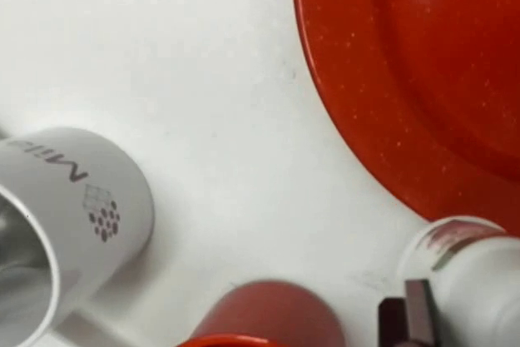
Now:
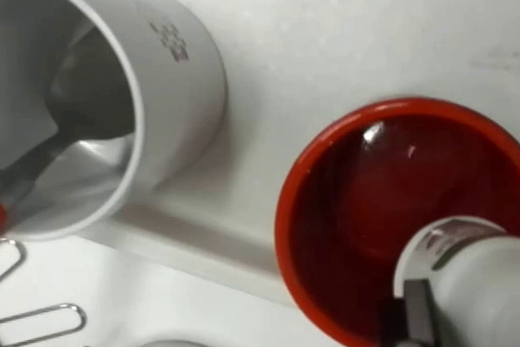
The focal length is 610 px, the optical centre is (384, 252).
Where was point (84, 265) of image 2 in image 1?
out of view
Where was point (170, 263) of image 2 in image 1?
out of view
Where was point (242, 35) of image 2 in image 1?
[176, 198]
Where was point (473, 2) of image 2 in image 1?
[362, 233]
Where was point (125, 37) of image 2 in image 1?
[60, 243]
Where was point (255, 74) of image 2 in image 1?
[178, 229]
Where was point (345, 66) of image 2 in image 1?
[251, 246]
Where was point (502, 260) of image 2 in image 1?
moved
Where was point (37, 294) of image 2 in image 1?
out of view
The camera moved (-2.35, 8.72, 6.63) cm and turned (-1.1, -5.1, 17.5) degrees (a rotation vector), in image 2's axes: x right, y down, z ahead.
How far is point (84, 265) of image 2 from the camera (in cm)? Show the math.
In image 1: out of view, so can't triangulate
Depth by eye ≈ 29.3 cm
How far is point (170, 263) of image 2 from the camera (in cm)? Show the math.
In image 1: out of view, so can't triangulate
Depth by eye ≈ 26.6 cm
